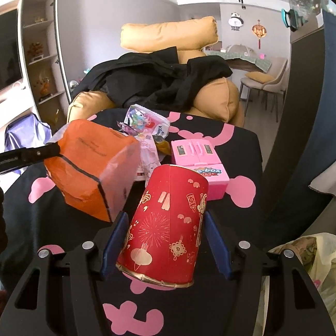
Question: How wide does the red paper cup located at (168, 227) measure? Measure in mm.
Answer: 47 millimeters.

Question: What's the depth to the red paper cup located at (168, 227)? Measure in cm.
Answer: 9.2 centimeters.

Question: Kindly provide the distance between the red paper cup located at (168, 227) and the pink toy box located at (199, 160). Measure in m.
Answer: 0.164 meters.

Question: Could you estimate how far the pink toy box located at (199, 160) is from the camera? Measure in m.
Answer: 0.239 meters.

